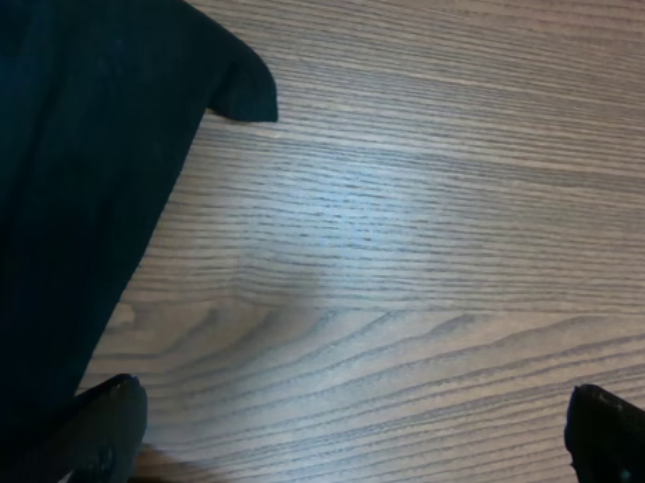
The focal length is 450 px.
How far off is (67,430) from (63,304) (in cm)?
15.9

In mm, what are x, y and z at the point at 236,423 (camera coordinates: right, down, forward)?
(-45, 96, 239)

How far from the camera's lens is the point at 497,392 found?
0.872 ft

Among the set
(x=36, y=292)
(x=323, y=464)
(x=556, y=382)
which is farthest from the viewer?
(x=556, y=382)

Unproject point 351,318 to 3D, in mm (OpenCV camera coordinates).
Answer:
(16, 43, 247)

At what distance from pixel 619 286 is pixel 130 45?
315mm

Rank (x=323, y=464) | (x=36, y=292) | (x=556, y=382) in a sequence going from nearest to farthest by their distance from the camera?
1. (x=36, y=292)
2. (x=323, y=464)
3. (x=556, y=382)

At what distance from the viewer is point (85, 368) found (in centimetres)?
22.2

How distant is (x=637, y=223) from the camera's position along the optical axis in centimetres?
27.9

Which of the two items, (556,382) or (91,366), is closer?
(91,366)

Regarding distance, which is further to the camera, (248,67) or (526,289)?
(526,289)

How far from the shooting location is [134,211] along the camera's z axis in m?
0.218

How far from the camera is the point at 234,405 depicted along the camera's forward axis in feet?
0.781

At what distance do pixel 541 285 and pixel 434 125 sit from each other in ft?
0.395

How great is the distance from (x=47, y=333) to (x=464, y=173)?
0.748 feet

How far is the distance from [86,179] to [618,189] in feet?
1.009

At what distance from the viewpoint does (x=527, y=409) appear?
27.0 cm

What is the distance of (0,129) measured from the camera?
19.3cm

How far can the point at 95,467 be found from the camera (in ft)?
0.276

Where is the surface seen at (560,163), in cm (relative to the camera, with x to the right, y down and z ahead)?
(14.9, -4.9, 26.7)

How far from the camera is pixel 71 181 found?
0.209 m

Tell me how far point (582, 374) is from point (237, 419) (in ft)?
0.716

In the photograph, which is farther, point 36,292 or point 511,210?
point 511,210
